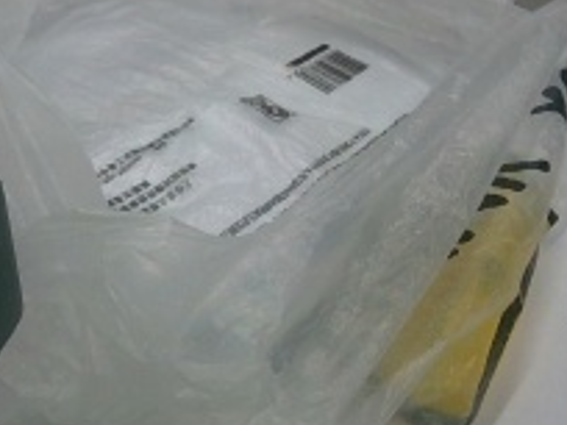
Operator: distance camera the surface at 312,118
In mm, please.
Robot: 257 mm
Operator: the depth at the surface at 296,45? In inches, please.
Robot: 11.6 in
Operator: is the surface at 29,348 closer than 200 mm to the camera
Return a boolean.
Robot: true
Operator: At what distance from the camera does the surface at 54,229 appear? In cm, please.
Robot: 11.1 cm
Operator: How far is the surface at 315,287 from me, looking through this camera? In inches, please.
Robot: 5.3 in
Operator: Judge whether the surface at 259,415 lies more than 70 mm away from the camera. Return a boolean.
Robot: true
